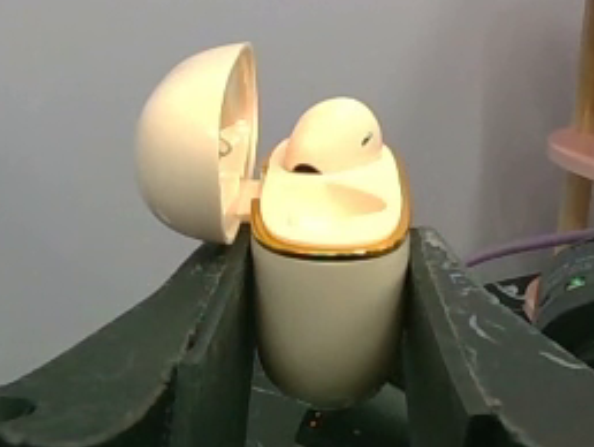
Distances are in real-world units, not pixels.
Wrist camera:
Prompt: For the log: distance between the point at x=3, y=302 and the point at x=212, y=406? No need to be exact.
Response: approximately 71 cm

Prompt: Tell me the distance from the camera to the point at x=311, y=367. No need to be exact.
Response: approximately 13 cm

Prompt: closer to camera: the point at x=344, y=330 or the point at x=88, y=224?
Response: the point at x=344, y=330

Prompt: Please tell me the depth of the point at x=3, y=302 as seen from the camera. No need to be exact.
Response: approximately 76 cm

Prompt: Say the depth of the point at x=212, y=406. No need to be exact.
Response: approximately 9 cm

